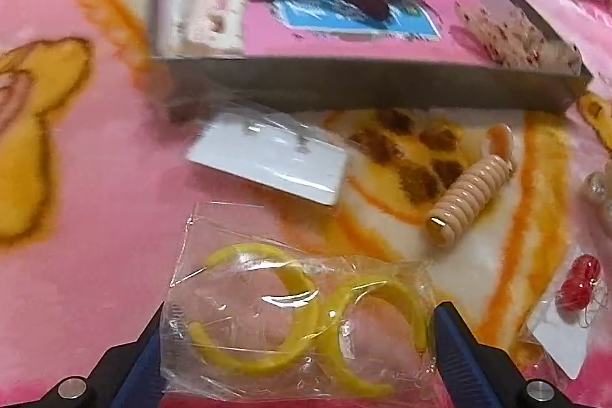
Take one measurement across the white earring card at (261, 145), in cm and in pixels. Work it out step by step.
Actual size ≈ 6.7 cm
Edge pixels: (203, 126), (345, 174)
Size in the image = sqrt((345 - 203)^2 + (174 - 126)^2) = 150 px
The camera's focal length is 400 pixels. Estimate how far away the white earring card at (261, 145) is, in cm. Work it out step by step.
Distance from the camera = focal length * actual size / size in the image = 400 * 6.7 / 150 = 17.9 cm
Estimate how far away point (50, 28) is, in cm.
21.6
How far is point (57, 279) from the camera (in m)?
0.133
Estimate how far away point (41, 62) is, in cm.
19.8
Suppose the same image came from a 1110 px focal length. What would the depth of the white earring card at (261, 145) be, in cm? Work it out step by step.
Distance from the camera = focal length * actual size / size in the image = 1110 * 6.7 / 150 = 49.6 cm
